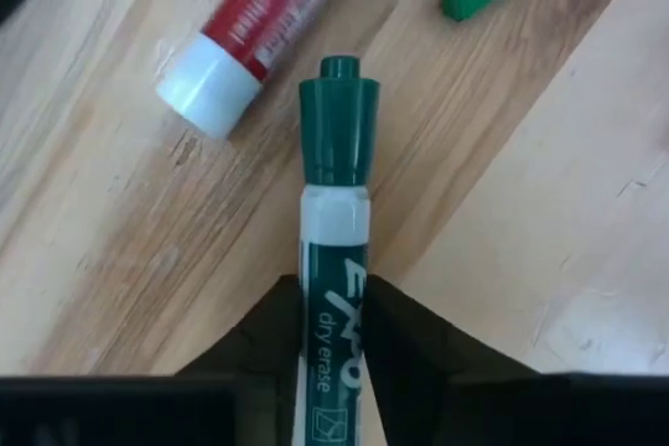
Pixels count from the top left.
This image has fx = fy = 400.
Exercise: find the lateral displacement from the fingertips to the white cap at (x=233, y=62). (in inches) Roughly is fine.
left: 1 in

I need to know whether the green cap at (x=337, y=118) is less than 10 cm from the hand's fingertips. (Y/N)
Y

